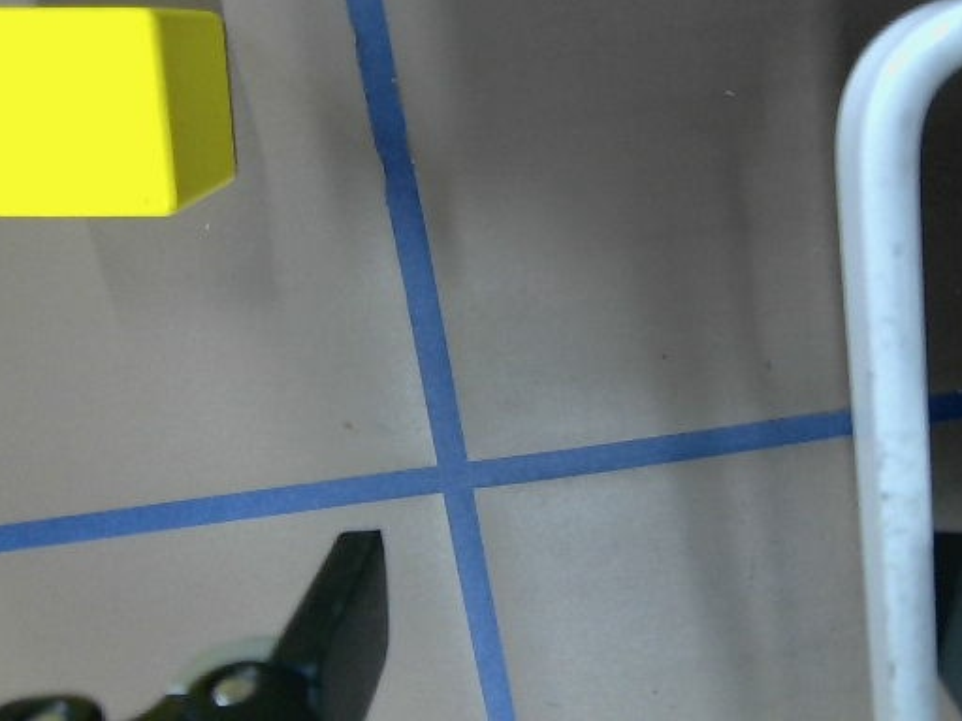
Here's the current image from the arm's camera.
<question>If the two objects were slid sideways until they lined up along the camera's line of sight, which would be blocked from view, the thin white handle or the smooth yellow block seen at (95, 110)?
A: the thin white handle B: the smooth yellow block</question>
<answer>B</answer>
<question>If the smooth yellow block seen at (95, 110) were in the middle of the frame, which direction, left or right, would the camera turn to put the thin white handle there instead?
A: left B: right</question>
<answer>B</answer>
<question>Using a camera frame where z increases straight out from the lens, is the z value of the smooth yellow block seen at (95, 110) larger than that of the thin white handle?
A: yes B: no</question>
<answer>A</answer>
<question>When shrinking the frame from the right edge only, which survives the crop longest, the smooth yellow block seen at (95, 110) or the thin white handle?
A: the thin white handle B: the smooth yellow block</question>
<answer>B</answer>
